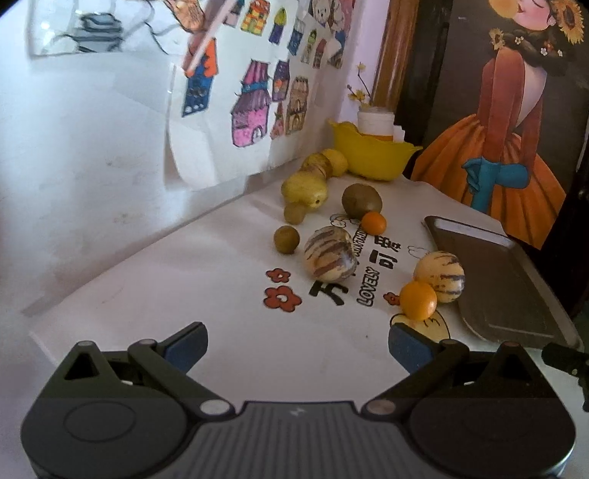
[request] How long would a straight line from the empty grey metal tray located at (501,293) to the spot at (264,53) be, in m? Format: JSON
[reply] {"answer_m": 0.429}
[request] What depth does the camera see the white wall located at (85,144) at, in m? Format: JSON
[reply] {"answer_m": 0.153}
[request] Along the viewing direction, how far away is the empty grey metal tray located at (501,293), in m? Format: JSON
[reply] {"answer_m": 0.297}
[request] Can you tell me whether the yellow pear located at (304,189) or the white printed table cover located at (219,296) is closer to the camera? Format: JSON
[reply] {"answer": "white printed table cover"}
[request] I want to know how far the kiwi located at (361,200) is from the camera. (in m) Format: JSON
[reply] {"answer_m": 0.374}
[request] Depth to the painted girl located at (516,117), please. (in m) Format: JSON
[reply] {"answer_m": 0.656}
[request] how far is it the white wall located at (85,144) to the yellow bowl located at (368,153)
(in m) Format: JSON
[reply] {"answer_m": 0.509}
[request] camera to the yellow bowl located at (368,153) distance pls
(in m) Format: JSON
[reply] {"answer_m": 0.551}
